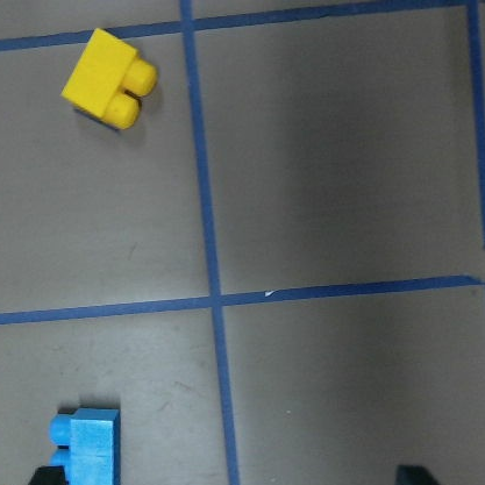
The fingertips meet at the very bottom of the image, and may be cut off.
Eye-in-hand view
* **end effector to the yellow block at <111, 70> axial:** 30.0 cm
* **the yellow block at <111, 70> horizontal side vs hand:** left
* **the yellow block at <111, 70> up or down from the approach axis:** up
